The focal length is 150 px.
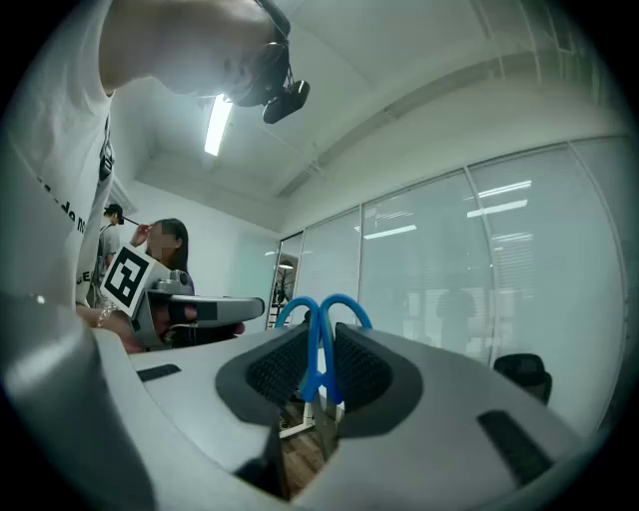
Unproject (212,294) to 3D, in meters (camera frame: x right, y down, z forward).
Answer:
(-1.712, 0.659, 2.037)

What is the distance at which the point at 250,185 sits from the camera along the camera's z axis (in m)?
2.635

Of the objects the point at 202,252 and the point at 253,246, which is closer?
the point at 202,252

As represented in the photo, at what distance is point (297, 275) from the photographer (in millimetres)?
2096

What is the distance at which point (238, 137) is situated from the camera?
5.712ft

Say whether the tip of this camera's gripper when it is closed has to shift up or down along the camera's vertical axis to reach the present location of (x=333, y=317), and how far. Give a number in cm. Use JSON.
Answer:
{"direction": "down", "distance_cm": 59.7}

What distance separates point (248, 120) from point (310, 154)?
98.9cm

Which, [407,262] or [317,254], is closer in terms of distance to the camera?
[407,262]

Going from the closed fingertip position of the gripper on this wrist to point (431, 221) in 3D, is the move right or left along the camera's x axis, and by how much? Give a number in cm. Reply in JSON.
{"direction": "right", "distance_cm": 85.2}

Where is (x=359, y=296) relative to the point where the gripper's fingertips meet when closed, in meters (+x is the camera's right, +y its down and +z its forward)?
(0.355, 0.342, 1.202)

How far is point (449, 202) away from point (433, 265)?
507 mm

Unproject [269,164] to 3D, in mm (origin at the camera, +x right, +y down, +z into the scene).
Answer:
(-898, -1535, 2318)

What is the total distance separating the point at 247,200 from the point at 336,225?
187.8 cm

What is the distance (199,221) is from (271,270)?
150.4 centimetres

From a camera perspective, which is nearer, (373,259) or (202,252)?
(373,259)

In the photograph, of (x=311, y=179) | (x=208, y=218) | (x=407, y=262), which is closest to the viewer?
(x=407, y=262)

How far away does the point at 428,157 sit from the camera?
3.516 ft

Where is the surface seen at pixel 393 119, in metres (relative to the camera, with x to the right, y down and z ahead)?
(0.935, -1.723, 1.454)

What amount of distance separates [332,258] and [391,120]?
1972 millimetres

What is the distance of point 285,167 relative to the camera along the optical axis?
2.401 metres

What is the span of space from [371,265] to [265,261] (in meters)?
1.995

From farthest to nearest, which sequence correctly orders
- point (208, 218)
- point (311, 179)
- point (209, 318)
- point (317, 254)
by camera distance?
point (311, 179), point (208, 218), point (317, 254), point (209, 318)

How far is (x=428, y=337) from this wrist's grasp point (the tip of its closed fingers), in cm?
113.3

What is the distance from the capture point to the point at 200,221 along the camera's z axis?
2.038 m

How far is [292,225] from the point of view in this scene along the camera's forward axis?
264.9 cm

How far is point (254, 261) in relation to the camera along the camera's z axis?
8.298 ft

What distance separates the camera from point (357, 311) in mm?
106
